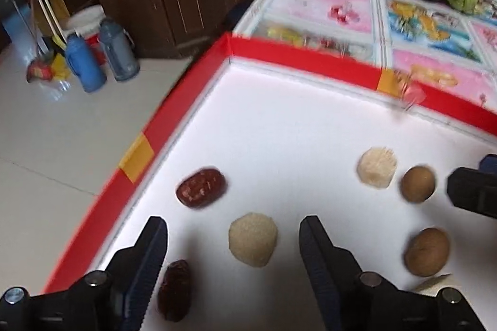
Once the picture is given a quarter turn to the left, is the red date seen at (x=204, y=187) positioned higher or lower than the brown round fruit seen at (x=427, y=253)? lower
If you removed whichever of the brown round fruit seen at (x=427, y=253) or the red date is further right in the image, which would remain? the red date
